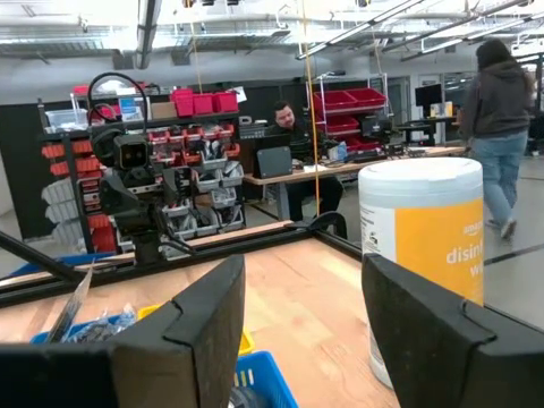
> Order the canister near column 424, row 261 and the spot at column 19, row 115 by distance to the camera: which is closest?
the canister near column 424, row 261
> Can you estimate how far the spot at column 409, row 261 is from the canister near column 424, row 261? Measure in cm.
roughly 1.2 centimeters
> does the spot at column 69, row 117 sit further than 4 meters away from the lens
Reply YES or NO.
NO
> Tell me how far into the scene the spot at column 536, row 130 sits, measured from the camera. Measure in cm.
roughly 530.3 centimeters
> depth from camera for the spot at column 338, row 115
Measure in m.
roughly 4.958 meters
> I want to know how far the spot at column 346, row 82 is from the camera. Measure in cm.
roughly 518.9 centimeters
